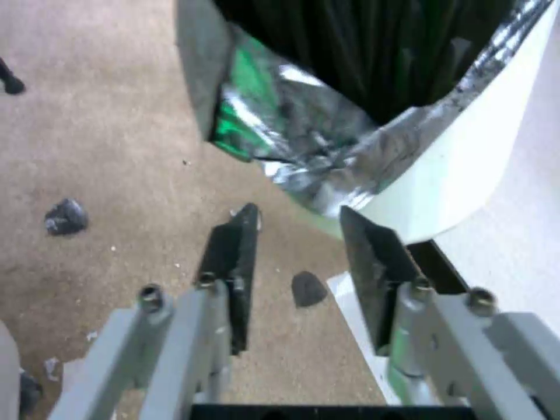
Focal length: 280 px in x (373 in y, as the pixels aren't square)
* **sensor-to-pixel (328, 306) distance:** 47cm
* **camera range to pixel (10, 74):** 61cm
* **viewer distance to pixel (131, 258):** 45cm
